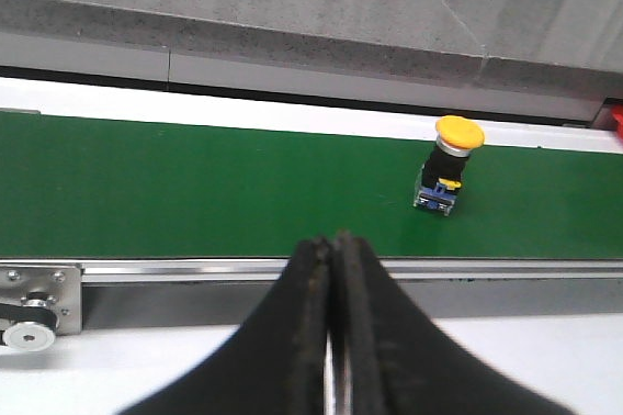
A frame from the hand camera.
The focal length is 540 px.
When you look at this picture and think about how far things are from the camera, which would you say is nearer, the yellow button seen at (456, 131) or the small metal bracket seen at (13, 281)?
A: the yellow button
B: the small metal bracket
B
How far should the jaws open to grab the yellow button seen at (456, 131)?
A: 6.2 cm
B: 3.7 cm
B
